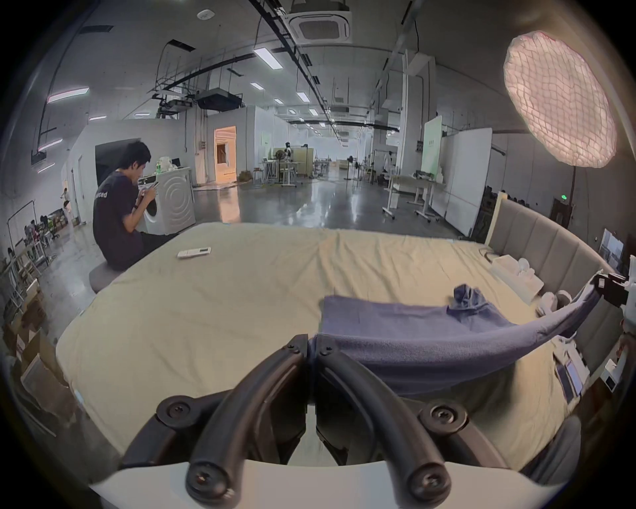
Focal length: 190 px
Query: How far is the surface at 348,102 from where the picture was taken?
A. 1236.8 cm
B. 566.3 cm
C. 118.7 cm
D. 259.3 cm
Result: B
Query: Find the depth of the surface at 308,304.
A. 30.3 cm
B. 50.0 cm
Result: B
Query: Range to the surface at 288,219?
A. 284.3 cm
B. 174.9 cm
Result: A
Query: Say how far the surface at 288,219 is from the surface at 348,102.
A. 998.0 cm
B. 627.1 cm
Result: B
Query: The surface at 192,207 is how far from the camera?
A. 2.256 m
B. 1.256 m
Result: A
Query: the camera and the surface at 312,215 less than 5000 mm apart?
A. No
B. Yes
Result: B
